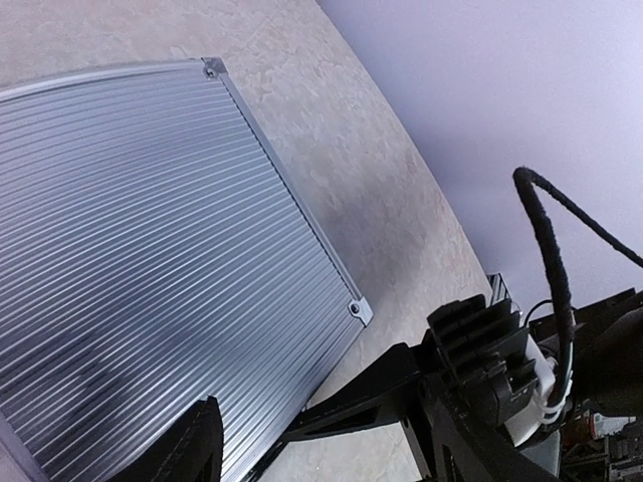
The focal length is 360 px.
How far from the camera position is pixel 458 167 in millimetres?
636

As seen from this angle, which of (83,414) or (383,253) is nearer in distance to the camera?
(83,414)

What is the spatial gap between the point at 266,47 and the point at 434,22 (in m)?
0.364

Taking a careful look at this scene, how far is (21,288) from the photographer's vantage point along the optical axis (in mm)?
93

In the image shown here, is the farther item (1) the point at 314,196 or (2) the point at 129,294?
(1) the point at 314,196

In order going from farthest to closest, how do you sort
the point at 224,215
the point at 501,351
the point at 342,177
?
1. the point at 342,177
2. the point at 224,215
3. the point at 501,351

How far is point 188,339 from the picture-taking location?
0.444 ft

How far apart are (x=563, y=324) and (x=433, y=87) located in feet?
2.022

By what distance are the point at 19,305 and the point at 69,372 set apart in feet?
0.096

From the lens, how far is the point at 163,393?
118 mm

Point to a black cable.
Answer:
[554, 252]

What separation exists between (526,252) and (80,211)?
0.722 metres

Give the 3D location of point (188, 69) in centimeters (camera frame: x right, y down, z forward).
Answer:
(-8.2, -10.5, 18.9)

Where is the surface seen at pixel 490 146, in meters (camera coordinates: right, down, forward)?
(0.310, -0.176, 0.589)

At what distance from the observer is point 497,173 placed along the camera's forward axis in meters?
0.601

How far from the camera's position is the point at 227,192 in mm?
180

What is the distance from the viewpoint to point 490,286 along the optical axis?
650mm

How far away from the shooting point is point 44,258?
10.3cm
